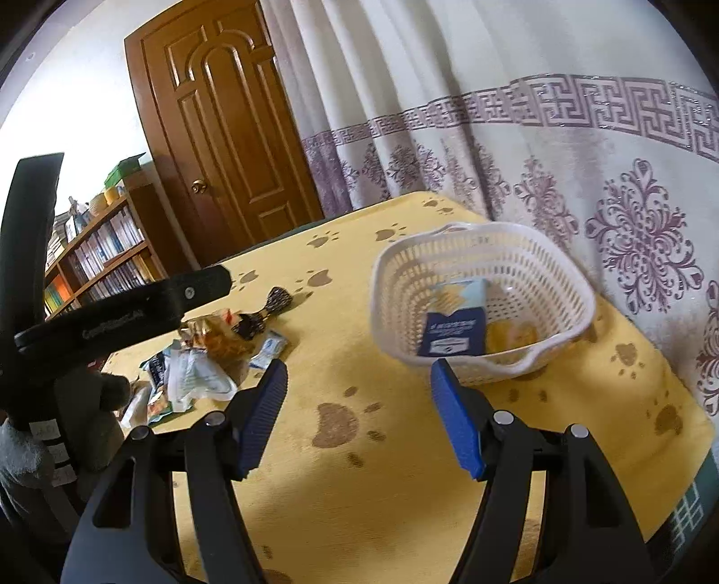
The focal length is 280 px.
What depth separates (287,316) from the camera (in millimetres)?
349

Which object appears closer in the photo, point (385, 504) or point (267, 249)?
point (385, 504)

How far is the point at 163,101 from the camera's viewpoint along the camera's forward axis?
87.4 centimetres

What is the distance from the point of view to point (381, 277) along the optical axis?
0.238 meters

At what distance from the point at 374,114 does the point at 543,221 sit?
48.0 centimetres

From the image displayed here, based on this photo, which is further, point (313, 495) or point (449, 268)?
point (449, 268)

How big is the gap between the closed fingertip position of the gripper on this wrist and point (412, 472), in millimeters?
98

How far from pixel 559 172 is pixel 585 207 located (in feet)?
0.134

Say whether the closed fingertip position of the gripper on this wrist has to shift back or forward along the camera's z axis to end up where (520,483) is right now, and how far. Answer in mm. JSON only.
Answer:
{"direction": "back", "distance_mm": 83}

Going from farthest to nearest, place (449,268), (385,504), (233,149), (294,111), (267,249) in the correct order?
(233,149)
(294,111)
(267,249)
(449,268)
(385,504)

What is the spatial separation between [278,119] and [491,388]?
1353 millimetres

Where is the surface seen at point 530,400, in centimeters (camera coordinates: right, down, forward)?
(13.2, 8.1, 16.9)

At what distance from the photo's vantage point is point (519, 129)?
0.808 ft

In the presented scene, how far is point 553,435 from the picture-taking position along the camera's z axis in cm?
6.4

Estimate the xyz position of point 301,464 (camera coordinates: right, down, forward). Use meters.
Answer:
(-0.043, 0.133, 0.183)

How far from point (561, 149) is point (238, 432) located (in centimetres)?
29.1

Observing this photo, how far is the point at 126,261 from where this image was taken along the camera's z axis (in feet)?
3.544

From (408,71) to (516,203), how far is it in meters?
0.341

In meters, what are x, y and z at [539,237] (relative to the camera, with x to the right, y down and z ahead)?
(0.171, -0.053, 0.213)

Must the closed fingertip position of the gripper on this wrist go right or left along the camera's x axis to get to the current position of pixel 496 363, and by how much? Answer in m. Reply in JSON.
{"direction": "right", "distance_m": 0.076}

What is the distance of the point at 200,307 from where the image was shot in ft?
1.446

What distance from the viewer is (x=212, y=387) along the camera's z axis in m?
0.256

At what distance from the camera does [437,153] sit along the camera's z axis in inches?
19.56

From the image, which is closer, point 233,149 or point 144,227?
point 144,227

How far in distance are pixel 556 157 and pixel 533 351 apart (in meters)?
0.185

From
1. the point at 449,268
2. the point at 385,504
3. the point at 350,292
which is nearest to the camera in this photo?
the point at 385,504

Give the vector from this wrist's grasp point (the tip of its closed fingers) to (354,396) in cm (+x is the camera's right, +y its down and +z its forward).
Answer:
(-0.3, 5.1, 9.6)
